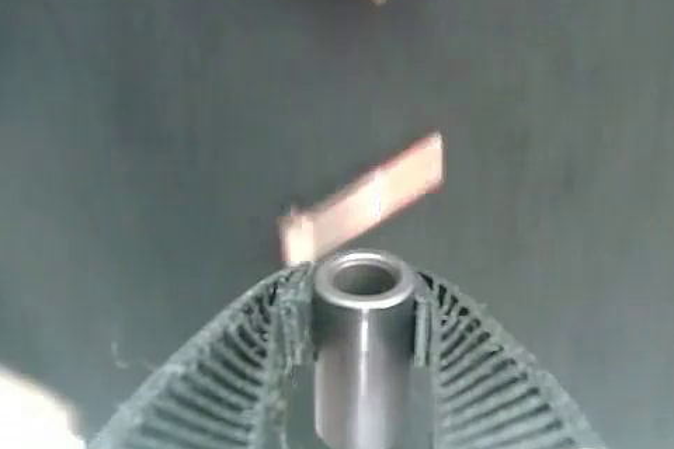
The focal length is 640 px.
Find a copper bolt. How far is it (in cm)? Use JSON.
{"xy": [368, 195], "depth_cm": 27.7}
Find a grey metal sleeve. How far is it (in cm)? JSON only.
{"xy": [355, 354], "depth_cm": 11.3}
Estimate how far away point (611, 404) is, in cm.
27.9
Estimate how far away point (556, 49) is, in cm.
26.8
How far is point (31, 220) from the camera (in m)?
0.29
